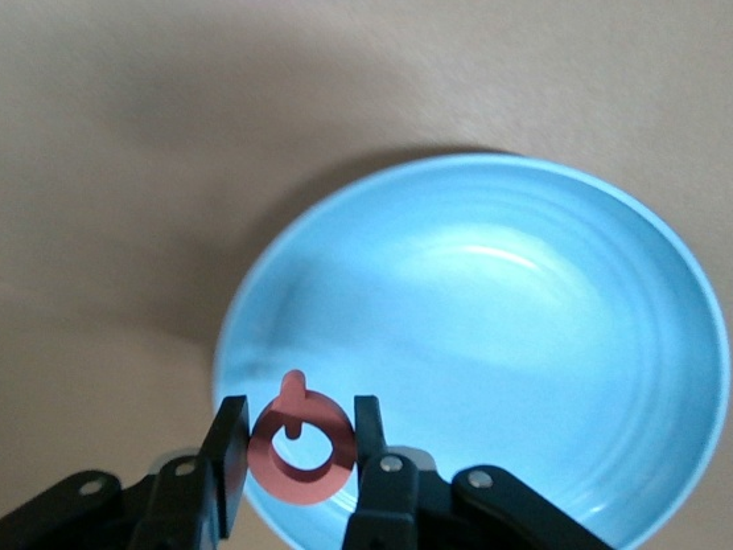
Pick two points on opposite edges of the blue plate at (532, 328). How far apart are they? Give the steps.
True size ≈ 18.4 cm
Edges: (272, 244), (725, 404)
Size in the image = √((725 − 272)² + (404 − 244)²) = 480 px
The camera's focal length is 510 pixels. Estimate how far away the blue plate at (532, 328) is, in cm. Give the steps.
Depth = focal length × true size ÷ size in the image = 510 × 18.4 ÷ 480 = 19.6 cm
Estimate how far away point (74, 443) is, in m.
0.239
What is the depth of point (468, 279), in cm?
21.1
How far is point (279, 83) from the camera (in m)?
0.196
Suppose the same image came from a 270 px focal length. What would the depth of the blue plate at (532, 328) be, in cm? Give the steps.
Depth = focal length × true size ÷ size in the image = 270 × 18.4 ÷ 480 = 10.3 cm
